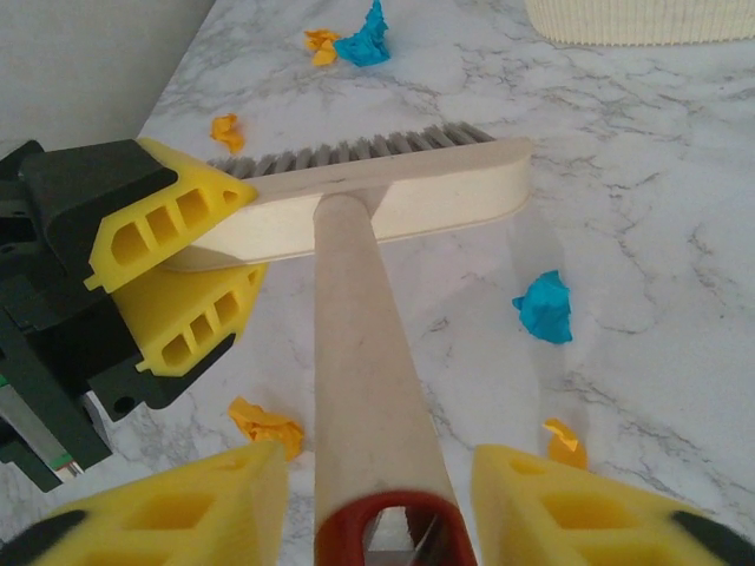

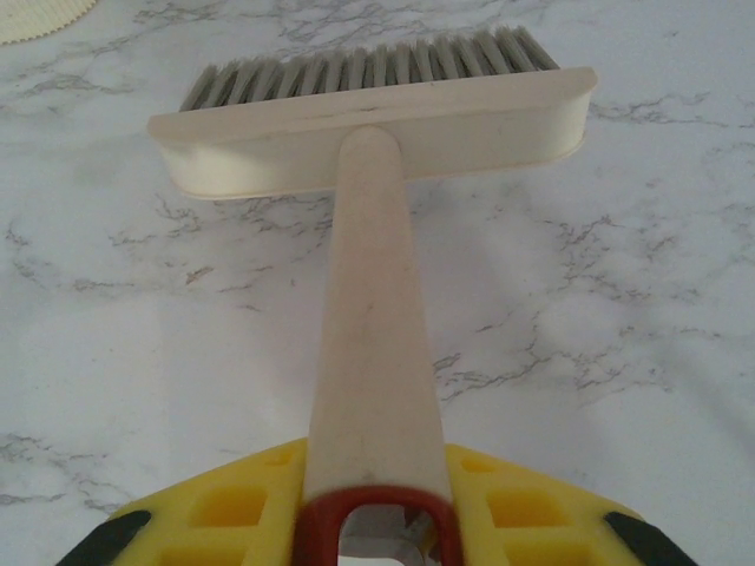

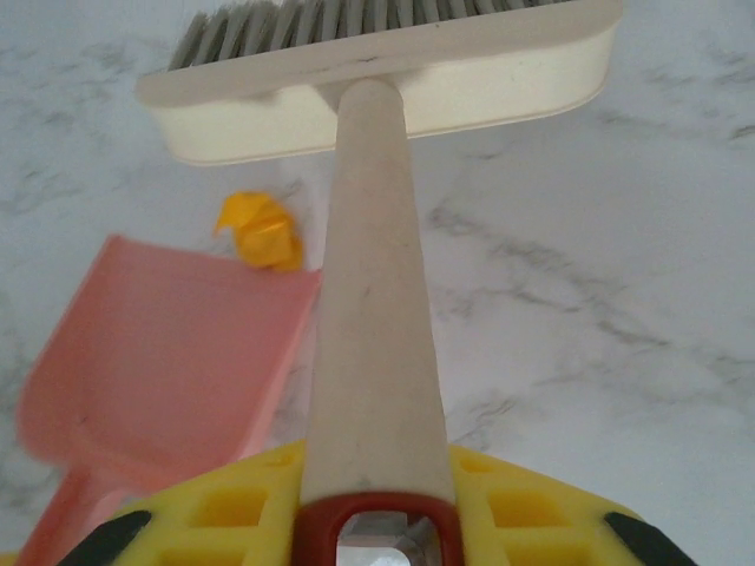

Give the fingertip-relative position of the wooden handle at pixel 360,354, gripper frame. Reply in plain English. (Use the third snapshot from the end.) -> To get to the wooden handle at pixel 360,354: 0.4 centimeters left, 2.1 centimeters up and 0.9 centimeters forward.
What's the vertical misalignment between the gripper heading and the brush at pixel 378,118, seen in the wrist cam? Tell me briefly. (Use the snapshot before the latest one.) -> 5.9 centimeters up relative to the gripper axis.
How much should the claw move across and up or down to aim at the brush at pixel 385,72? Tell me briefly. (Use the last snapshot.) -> The offset is 0.1 centimeters right and 7.2 centimeters up.
